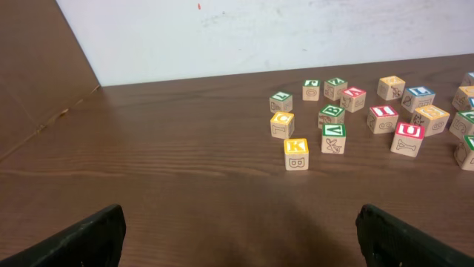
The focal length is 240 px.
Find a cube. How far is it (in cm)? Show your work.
Location: (333, 143)
Edges: (333, 124), (333, 153)
Apparent span = 153 - 124 = 29 px
Real span ≈ 4.0 cm
Distance = focal length · real span / apparent span = 240 · 4.0 / 29 = 33.1 cm
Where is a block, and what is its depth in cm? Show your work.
Location: (409, 132)
Edges: (404, 154), (411, 124)
Apparent span = √((411 - 404)² + (154 - 124)²) = 31 px
Real span ≈ 4.1 cm
Distance = focal length · real span / apparent span = 240 · 4.1 / 31 = 31.7 cm
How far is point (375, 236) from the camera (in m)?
0.080
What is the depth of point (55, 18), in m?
0.573
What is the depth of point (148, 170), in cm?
37.0
